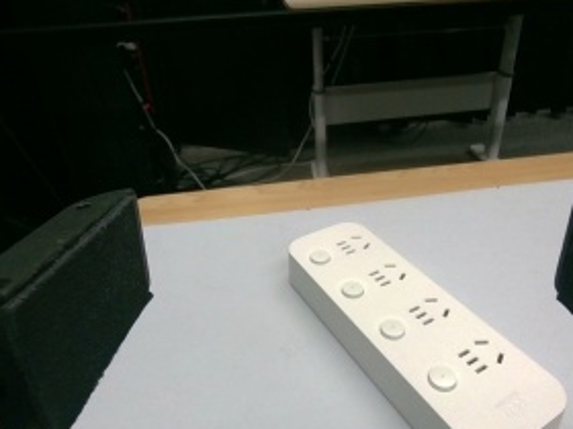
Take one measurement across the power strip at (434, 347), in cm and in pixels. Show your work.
Actual size ≈ 7.5 cm
Opposite edges: (392, 401), (466, 309)
Size in the image = sqrt((466 - 392)^2 + (401 - 309)^2) = 118 px
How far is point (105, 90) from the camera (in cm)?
135.9
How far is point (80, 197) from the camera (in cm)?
145.3
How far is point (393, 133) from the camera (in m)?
2.454
